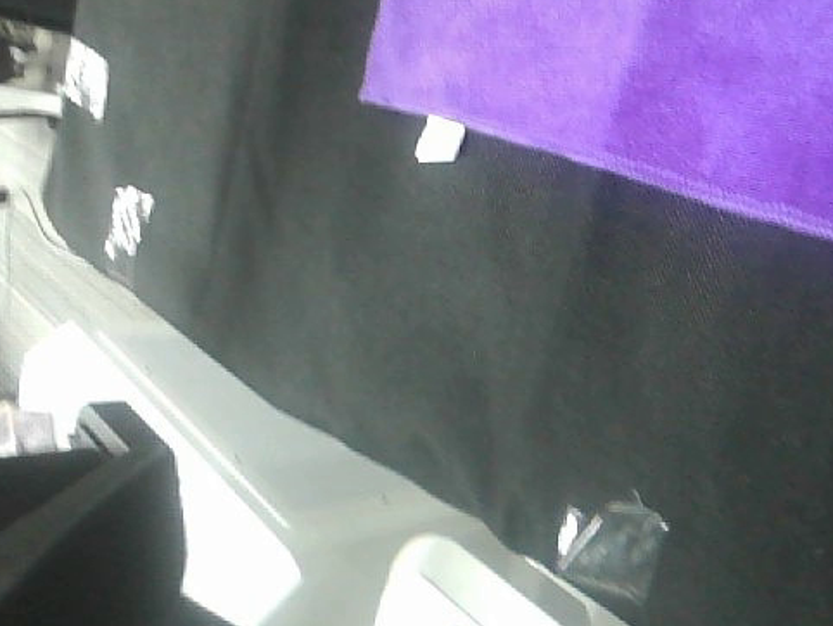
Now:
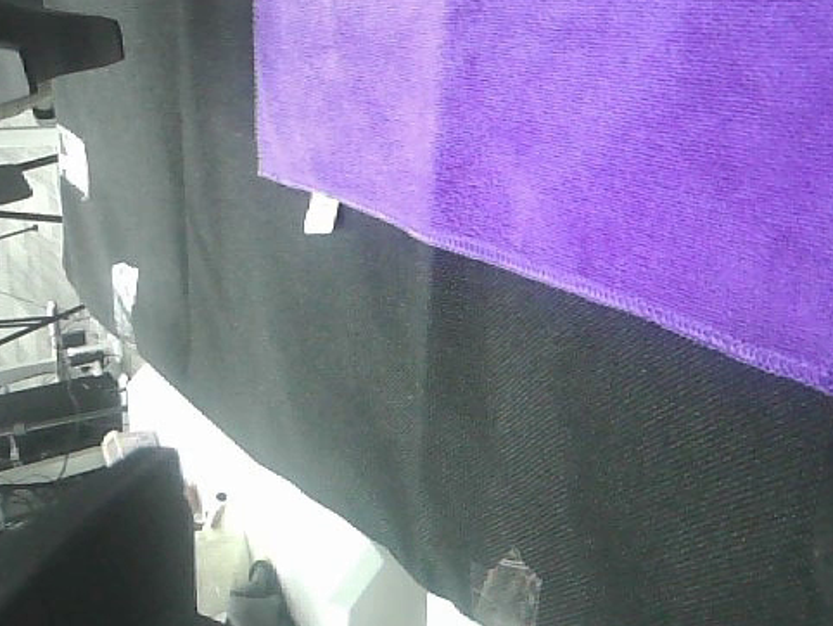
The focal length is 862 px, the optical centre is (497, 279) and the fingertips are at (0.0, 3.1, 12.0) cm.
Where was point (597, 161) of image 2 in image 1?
[832, 90]
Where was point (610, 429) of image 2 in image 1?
[789, 362]
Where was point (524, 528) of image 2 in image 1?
[654, 468]
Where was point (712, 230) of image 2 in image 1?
out of view
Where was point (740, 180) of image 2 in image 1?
out of view
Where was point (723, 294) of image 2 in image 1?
out of view
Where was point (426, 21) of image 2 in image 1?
out of view
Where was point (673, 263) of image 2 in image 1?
out of view
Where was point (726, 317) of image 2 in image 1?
out of view
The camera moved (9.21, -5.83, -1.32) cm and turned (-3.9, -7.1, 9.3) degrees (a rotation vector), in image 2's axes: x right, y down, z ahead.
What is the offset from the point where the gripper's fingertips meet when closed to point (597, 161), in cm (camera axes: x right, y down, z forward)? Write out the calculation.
In image 1: (832, 90)
Lens distortion: small
Without the rotation = (832, 90) rotated by (3.9, 7.1, -9.3) degrees = (926, -50)
Parallax in x = 926 - 597 = 329 px
Pixels from centre = 926 - 497 = 429 px
Depth = (focal length × move right - pixels from centre × move ahead) / parallax = (862 × 9.21 - 429 × (-1.32)) / 329 = (7939.02 - (-566.28)) / 329 = 8505.3 / 329 = 25.9 cm
Right of the camera = (x - centre x) × depth / focal length = (597 - 497) × 25.9 / 862 = 3.0 cm
Down from the camera = (y - centre y) × depth / focal length = (161 - 279) × 25.9 / 862 = -3.5 cm
Offset = (right, down, depth) - fingertips = (3.0, -3.5, 25.9) - (0.0, 3.1, 12.0) = (3.0, -6.6, 13.9) cm
Between the fingers? no
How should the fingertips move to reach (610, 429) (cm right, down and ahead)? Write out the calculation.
In image 1: (789, 362)
Lens distortion: small
Without the rotation = (789, 362) rotated by (3.9, 7.1, -9.3) degrees = (918, 246)
Parallax in x = 918 - 610 = 308 px
Pixels from centre = 918 - 497 = 421 px
Depth = (focal length × move right - pixels from centre × move ahead) / parallax = (862 × 9.21 - 421 × (-1.32)) / 308 = (7939.02 - (-555.72)) / 308 = 8494.74 / 308 = 27.6 cm
Right of the camera = (x - centre x) × depth / focal length = (610 - 497) × 27.6 / 862 = 3.6 cm
Down from the camera = (y - centre y) × depth / focal length = (429 - 279) × 27.6 / 862 = 4.8 cm
Offset = (right, down, depth) - fingertips = (3.6, 4.8, 27.6) - (0.0, 3.1, 12.0) = (3.6, 1.7, 15.6) cm
Between the fingers? no
